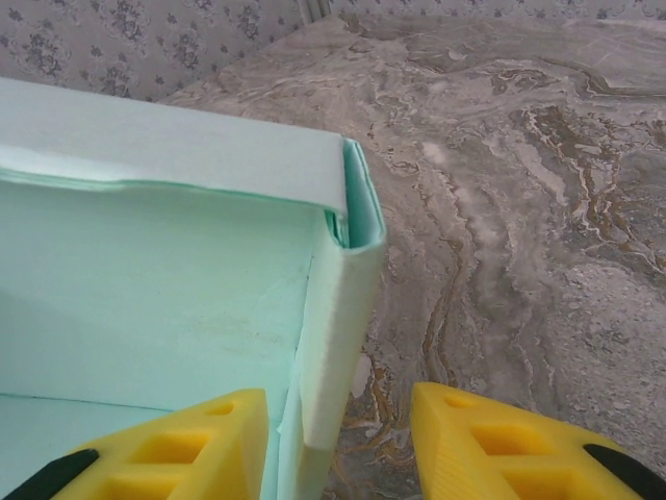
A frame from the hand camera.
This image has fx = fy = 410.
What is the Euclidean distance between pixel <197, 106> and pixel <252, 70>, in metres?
about 0.105 m
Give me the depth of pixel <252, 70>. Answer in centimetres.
about 55.9 cm
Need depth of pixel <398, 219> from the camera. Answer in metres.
about 0.252 m
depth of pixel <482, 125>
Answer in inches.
about 12.0 in
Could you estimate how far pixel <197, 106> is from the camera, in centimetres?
about 50.6 cm
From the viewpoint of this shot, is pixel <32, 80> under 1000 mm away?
yes
